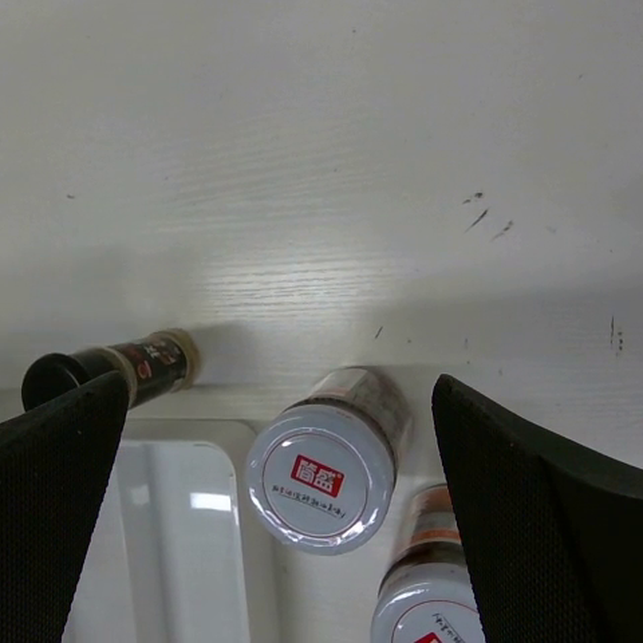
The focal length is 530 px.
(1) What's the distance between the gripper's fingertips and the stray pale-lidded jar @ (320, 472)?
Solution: Roughly 0.08m
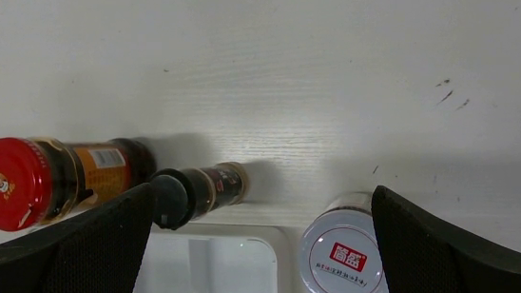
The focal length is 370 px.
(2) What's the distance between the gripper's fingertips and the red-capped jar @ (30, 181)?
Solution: Roughly 0.19m
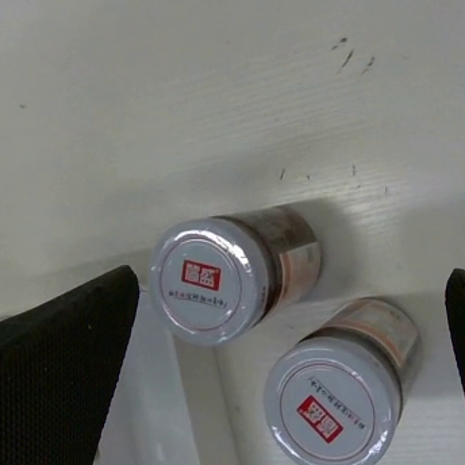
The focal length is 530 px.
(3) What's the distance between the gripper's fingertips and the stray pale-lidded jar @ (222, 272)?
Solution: Roughly 0.10m
